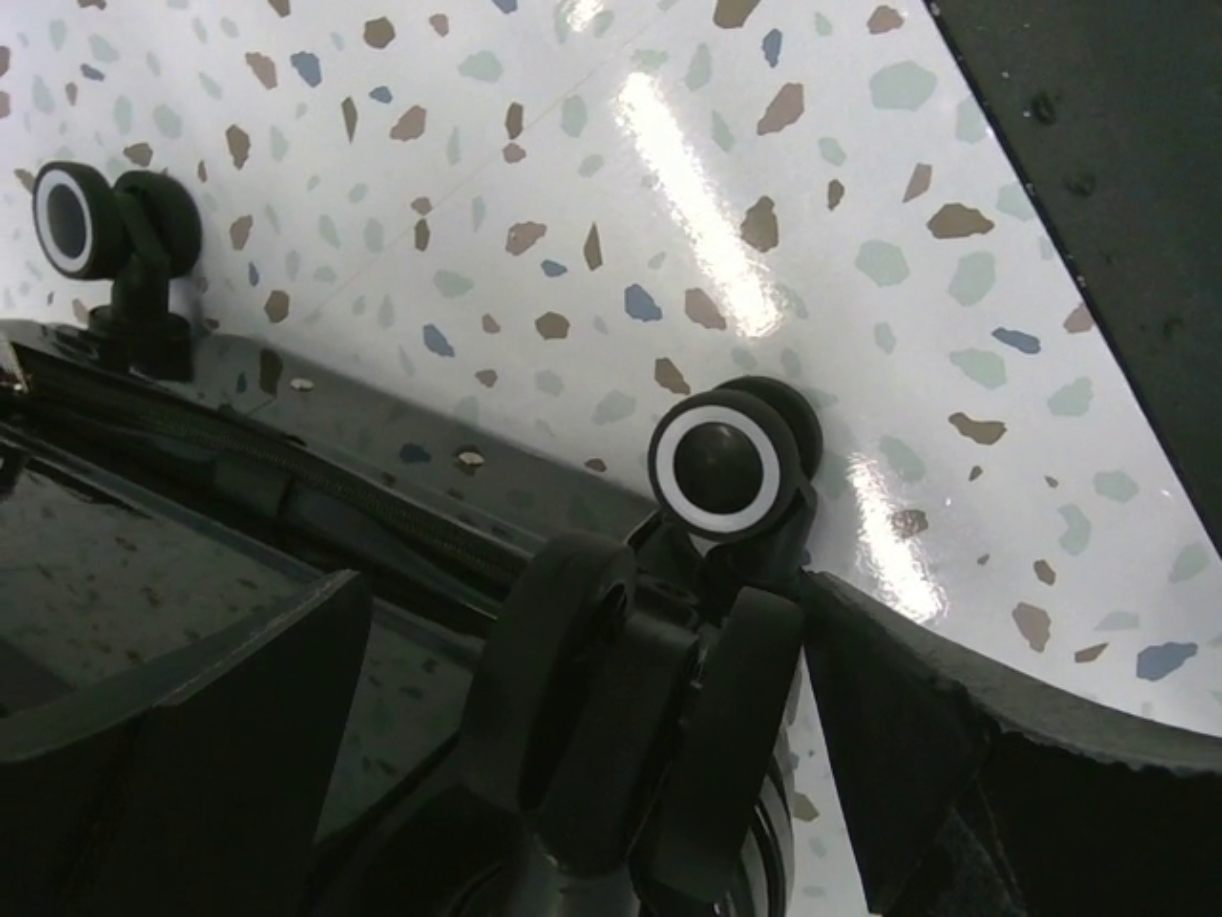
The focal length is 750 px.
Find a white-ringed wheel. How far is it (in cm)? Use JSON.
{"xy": [715, 467], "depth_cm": 26.2}
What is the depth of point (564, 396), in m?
0.330
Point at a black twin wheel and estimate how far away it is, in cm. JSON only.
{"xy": [732, 753], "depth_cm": 12.7}
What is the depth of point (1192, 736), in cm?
7.1
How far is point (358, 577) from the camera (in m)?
0.142
